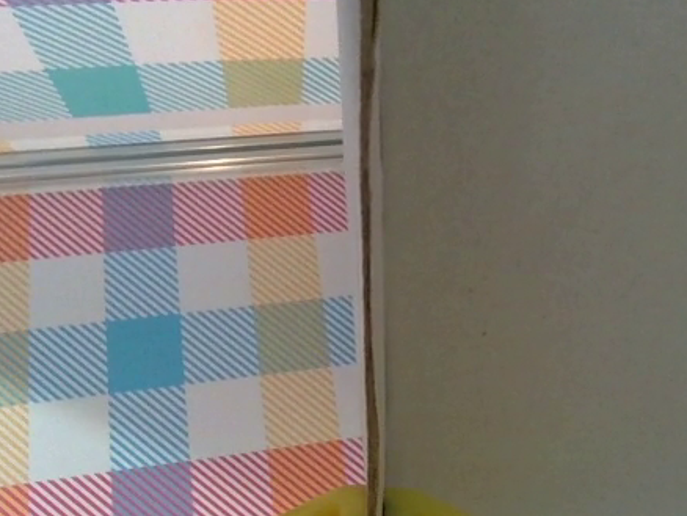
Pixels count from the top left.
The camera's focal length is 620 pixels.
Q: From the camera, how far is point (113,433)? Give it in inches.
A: The camera is 27.7in from point (113,433).
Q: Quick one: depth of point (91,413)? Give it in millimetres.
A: Its depth is about 708mm.
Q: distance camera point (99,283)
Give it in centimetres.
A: I'd estimate 76.1cm.
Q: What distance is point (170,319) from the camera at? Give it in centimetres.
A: About 75.3cm.
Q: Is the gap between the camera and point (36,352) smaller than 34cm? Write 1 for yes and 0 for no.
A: 0
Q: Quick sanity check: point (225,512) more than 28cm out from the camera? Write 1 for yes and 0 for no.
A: 1
